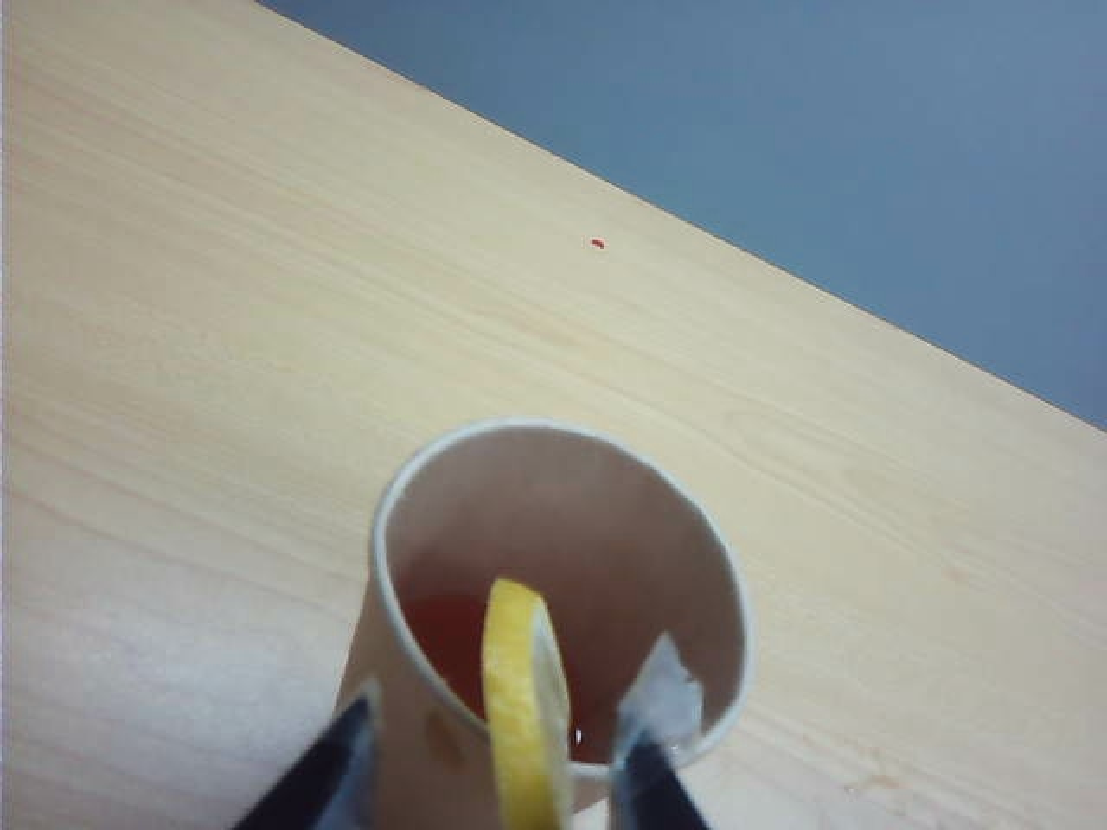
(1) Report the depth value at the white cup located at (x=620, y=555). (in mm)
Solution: 179
